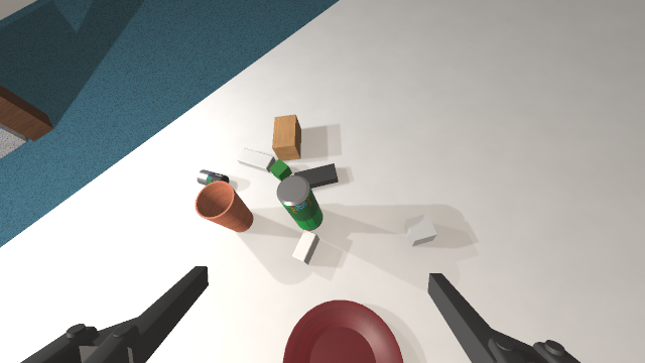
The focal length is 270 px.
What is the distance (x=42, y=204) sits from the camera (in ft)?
5.06

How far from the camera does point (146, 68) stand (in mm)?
2011

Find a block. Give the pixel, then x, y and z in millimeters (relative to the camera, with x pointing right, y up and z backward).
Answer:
[305, 247], at (-29, -115, -465)

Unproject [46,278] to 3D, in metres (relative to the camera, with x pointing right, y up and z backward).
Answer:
(-0.585, -0.206, -0.564)

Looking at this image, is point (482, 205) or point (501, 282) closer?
point (501, 282)

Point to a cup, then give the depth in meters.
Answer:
(219,202), 0.509 meters

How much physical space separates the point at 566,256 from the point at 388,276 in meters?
0.28

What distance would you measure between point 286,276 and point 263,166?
235 millimetres

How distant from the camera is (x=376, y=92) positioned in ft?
2.14

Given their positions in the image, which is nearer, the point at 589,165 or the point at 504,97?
the point at 589,165

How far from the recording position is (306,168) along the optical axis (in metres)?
0.58

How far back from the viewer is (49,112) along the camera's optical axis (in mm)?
1954

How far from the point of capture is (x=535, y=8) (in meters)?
0.69

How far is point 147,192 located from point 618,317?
34.90 inches

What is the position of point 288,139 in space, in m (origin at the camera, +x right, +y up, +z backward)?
(-0.071, 0.088, -0.562)

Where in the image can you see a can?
(300, 202)

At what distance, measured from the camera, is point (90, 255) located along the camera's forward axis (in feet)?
1.88

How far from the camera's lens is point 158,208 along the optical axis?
1.970 ft

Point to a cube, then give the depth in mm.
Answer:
(419, 230), 444 mm

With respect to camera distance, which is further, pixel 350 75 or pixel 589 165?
pixel 350 75

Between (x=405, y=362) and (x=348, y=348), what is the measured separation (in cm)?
8.6
